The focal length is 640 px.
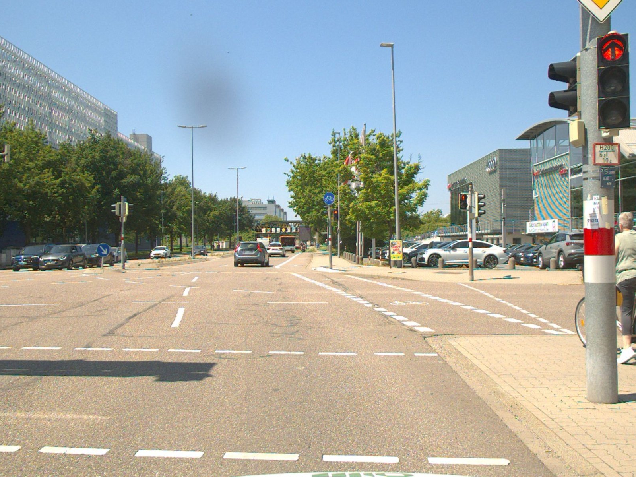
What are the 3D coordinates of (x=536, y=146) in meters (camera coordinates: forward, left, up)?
(62.48, -21.44, 8.55)

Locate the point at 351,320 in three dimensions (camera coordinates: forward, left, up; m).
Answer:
(11.71, -0.62, -1.43)

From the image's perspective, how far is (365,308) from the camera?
1354 cm

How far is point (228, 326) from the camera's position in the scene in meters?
10.8

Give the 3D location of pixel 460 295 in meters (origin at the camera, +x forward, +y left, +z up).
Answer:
(16.39, -3.65, -1.40)

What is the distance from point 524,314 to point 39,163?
5953 centimetres

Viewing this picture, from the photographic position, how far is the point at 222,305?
14220 mm

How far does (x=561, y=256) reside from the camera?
28.0 m

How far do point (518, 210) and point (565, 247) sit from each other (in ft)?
163

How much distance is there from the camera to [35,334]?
10006mm

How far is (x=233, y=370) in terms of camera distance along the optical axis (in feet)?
24.1

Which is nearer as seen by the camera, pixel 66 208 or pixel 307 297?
pixel 307 297

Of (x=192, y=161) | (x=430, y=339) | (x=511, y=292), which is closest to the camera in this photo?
(x=430, y=339)

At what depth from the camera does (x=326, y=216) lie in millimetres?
58008

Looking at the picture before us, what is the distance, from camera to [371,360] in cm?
799

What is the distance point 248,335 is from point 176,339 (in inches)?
43.8

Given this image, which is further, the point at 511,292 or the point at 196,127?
the point at 196,127

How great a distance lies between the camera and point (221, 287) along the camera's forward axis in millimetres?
19880

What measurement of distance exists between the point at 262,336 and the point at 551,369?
4.23 m

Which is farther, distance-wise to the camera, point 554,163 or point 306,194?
point 306,194

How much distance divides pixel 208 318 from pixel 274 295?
5.06 meters

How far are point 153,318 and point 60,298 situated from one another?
532 cm

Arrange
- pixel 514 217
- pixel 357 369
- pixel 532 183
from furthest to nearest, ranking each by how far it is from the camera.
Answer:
pixel 514 217, pixel 532 183, pixel 357 369
